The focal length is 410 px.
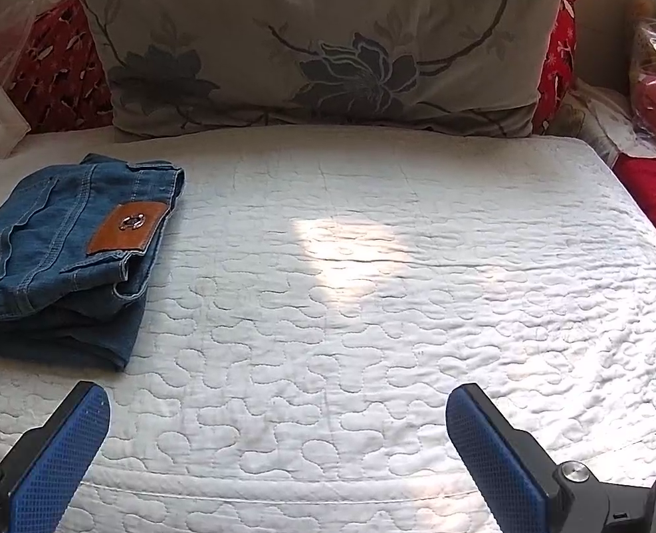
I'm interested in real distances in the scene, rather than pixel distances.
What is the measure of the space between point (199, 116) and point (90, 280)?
35.3 centimetres

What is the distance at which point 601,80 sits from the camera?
88.4 centimetres

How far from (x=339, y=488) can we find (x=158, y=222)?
26.6 centimetres

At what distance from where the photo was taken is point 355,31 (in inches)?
18.20

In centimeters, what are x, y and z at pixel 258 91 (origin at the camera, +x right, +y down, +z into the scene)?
(-9.1, -24.1, 51.4)

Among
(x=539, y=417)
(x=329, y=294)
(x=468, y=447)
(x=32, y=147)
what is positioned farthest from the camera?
(x=32, y=147)

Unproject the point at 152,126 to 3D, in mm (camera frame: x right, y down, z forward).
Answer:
(-251, -205, 524)

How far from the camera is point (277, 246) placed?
1.259 ft

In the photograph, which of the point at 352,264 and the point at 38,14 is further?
the point at 38,14

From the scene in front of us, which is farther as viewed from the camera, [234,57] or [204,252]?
[234,57]

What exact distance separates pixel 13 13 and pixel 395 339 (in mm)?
854

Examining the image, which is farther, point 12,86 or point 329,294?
point 12,86

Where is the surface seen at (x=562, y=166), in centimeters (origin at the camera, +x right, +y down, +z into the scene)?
(37.6, -15.4, 55.2)

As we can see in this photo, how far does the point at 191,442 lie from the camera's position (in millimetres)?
259

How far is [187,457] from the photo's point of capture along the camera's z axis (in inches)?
9.91

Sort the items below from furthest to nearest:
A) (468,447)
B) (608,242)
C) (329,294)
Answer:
(608,242), (329,294), (468,447)

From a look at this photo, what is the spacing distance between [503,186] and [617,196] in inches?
9.07

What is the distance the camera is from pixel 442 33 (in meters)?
0.474

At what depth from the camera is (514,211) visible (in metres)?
0.454

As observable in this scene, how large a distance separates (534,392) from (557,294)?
119 mm

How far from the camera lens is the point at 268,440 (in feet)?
0.877

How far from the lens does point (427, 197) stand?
1.494 ft

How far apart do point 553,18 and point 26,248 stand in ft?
2.447
